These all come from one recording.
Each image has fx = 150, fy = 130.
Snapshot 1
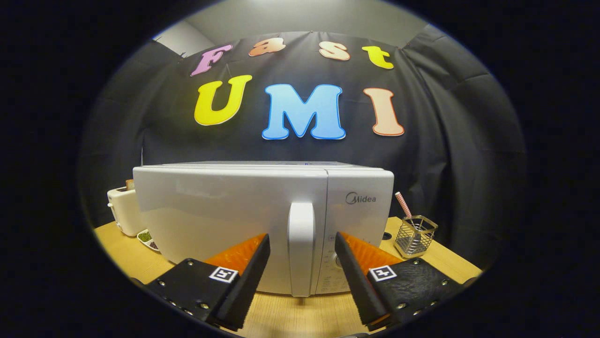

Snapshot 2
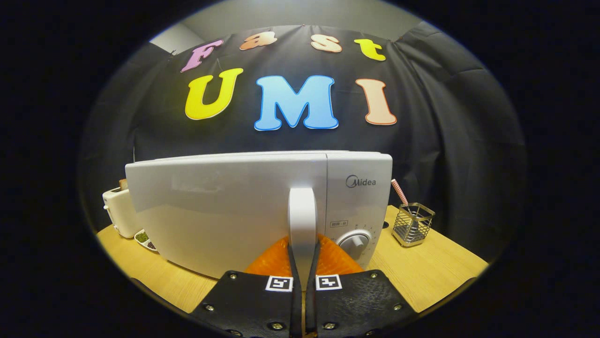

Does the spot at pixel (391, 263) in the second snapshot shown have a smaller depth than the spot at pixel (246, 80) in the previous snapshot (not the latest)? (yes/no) yes
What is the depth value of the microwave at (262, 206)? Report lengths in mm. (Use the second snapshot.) 131 millimeters
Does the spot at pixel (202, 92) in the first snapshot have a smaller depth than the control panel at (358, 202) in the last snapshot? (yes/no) no
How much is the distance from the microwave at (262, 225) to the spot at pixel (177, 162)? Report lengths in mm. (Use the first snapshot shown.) 789 millimeters
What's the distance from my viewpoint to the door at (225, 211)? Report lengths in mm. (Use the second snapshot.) 129 millimeters
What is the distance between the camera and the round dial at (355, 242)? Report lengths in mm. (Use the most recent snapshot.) 134 millimeters
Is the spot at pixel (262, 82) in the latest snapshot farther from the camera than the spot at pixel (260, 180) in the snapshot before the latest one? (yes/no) yes
